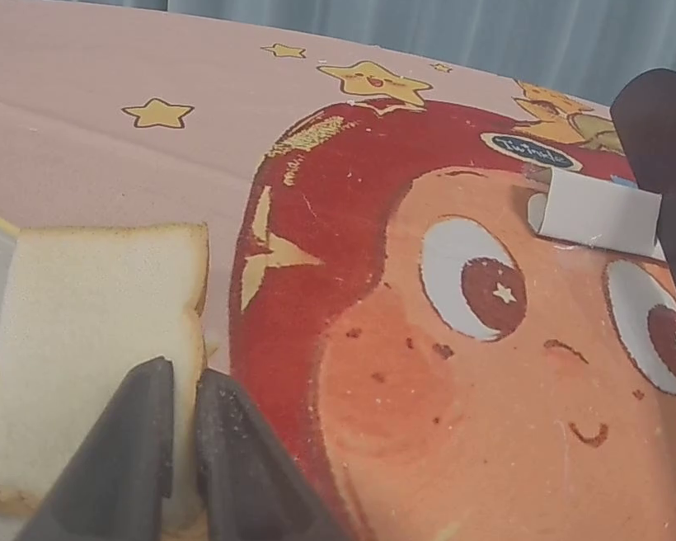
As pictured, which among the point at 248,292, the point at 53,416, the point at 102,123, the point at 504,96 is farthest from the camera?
the point at 504,96

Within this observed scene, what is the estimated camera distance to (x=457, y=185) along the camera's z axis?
0.205 m

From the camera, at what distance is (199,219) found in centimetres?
14.6

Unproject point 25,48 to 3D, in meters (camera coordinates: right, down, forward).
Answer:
(-0.223, -0.158, 0.226)

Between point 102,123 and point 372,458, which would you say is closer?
point 372,458

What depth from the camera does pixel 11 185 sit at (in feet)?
0.421

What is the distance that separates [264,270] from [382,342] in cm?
4.2

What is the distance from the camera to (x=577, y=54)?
792mm

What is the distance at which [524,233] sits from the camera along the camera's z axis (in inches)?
7.48

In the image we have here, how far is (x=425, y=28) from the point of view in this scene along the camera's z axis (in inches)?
31.17

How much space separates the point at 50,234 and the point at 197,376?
0.206 ft

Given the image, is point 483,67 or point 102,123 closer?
point 102,123

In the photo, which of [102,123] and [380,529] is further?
[102,123]

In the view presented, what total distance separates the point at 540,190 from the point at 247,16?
792 mm

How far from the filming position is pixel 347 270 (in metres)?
0.148

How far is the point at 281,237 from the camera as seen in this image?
0.151 m

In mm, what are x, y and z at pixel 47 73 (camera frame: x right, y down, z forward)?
(-177, -118, 204)

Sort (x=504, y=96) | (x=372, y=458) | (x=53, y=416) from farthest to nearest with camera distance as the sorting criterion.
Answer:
(x=504, y=96) → (x=372, y=458) → (x=53, y=416)

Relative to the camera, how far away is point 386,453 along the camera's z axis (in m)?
0.106

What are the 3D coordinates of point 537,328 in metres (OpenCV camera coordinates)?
(0.067, 0.021, 0.149)

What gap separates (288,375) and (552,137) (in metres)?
0.261

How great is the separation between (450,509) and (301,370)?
0.162 ft

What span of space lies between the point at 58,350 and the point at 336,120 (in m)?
0.188
